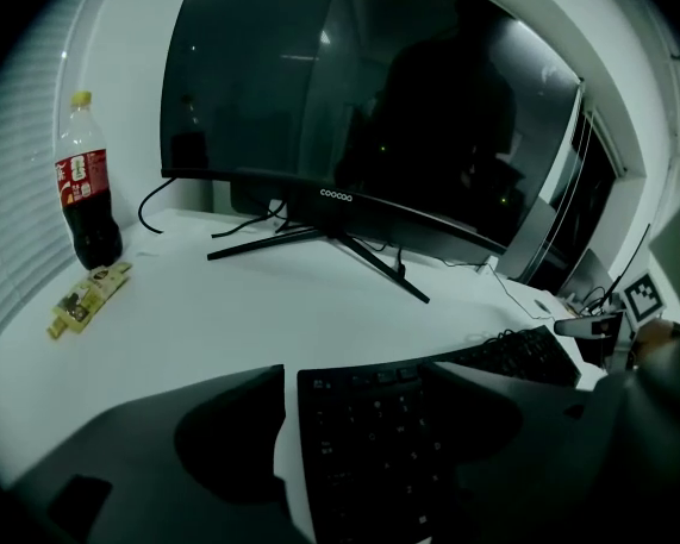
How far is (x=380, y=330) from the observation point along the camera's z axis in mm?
193

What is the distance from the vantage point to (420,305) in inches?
9.64

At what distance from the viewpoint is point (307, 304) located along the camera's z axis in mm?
206

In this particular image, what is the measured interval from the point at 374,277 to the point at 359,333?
11.5 cm

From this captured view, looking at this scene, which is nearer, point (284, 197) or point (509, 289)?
point (284, 197)

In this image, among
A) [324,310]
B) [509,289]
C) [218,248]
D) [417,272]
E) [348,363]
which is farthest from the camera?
[509,289]

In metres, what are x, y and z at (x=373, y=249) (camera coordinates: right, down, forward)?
(0.070, -0.048, 0.370)

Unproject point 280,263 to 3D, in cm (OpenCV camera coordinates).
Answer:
(-8.8, -1.2, 26.0)

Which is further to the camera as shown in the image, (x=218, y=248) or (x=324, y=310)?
(x=218, y=248)

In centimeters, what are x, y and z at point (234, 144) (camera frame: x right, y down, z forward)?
(-14.7, -17.2, 19.8)

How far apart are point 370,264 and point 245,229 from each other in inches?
9.83

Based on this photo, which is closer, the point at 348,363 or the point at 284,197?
the point at 348,363

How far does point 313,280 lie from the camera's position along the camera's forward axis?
244 mm

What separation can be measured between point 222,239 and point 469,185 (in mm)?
396

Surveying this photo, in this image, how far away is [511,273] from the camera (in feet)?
1.308

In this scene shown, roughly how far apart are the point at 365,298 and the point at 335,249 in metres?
0.130

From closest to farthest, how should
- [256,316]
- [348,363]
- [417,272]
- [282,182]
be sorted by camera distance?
1. [348,363]
2. [256,316]
3. [282,182]
4. [417,272]

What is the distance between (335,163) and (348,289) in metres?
0.166

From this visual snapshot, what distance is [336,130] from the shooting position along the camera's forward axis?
0.183m

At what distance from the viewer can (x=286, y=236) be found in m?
0.301

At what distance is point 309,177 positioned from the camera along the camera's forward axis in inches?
8.72

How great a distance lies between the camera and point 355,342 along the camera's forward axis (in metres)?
0.175

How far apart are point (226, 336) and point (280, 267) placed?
12.4cm
